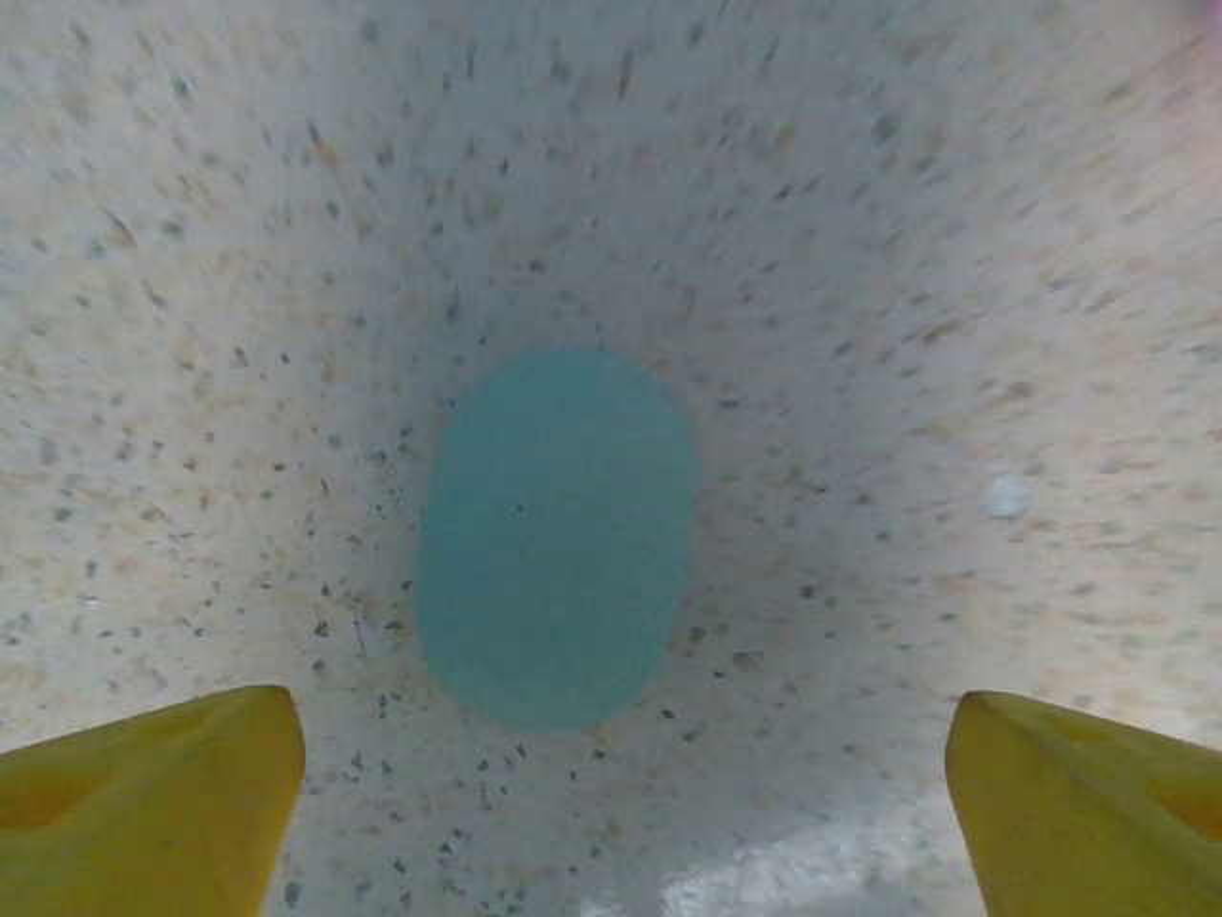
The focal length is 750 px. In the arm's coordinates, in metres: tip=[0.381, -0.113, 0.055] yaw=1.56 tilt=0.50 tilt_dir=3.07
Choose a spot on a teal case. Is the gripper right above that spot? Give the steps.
Teal case: at (556, 537)
Going straight down, the gripper lands at: (617, 686)
Gap right in the picture ≈ -0.009 m
Gap up in the picture ≈ 0.022 m
Picture right, in the arm's axes = (cos(yaw), sin(yaw)) = (cos(1.56), sin(1.56)) = (0.011, 1.000)
Picture up, in the arm's axes = (-sin(yaw), cos(yaw)) = (-1.000, 0.011)
Move = gap right × picture right + gap up × picture up = -0.009 × (0.011, 1.000) + 0.022 × (-1.000, 0.011) = (-0.022, -0.009) m
Target = tip + move = (0.381, -0.113) + (-0.022, -0.009) = (0.359, -0.122) m
Distance to move = √((-0.022)² + (-0.009)²) = 0.024 m
Lined up (within 0.02 m)? 0.024 ≥ 0.02, so no
